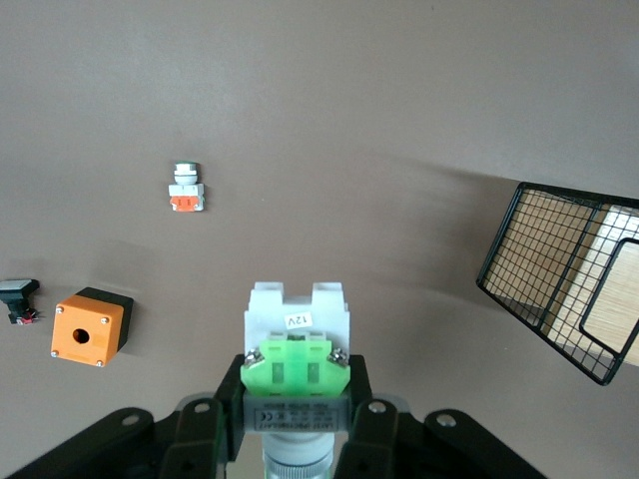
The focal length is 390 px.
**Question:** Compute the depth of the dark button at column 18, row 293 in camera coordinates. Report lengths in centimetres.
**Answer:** 52.0 cm

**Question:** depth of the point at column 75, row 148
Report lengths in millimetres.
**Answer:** 504 mm

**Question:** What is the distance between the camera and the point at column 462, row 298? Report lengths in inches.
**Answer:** 22.2 in

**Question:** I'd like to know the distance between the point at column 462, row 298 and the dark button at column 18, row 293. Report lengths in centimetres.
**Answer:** 61.9 cm

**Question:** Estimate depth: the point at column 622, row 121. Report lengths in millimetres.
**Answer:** 507 mm

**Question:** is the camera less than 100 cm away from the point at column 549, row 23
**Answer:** Yes

